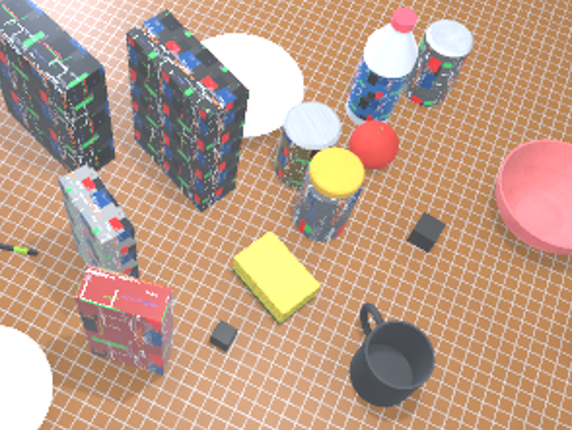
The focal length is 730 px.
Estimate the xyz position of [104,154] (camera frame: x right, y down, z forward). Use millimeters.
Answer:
(-243, -81, 958)

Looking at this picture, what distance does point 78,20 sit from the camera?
1094 mm

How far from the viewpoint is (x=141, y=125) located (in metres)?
0.95

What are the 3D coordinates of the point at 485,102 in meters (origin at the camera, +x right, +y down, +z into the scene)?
(0.299, -0.170, 1.123)

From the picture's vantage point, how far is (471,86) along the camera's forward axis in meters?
1.13

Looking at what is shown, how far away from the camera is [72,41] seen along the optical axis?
0.83 metres

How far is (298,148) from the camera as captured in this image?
0.92 m

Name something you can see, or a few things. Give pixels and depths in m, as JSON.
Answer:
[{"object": "can", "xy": [304, 141], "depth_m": 0.912}, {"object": "sponge", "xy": [275, 277], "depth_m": 0.896}]

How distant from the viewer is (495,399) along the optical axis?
35.68 inches

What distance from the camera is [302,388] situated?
0.88m

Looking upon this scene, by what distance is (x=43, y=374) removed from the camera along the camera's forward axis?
826 millimetres
